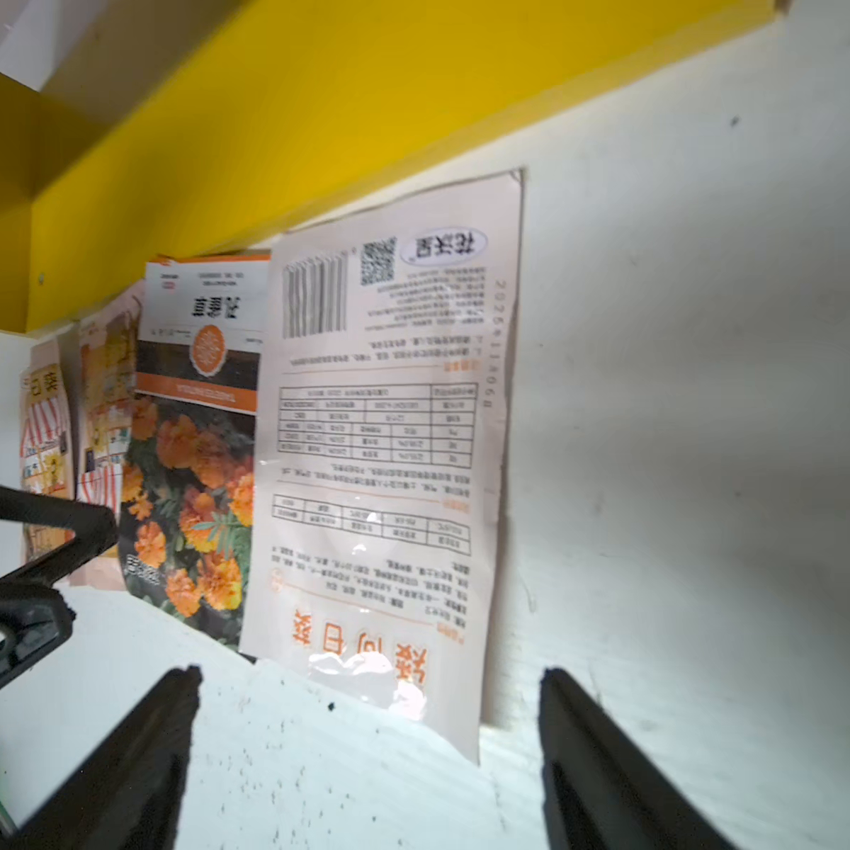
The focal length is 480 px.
Input: My fingers need to get to the white seed bag at 393,285. Left or right, up or down, forward or back, by how much each? (in cm)
Output: Move the gripper 1.0 cm right, 5.1 cm up and 11.4 cm forward.
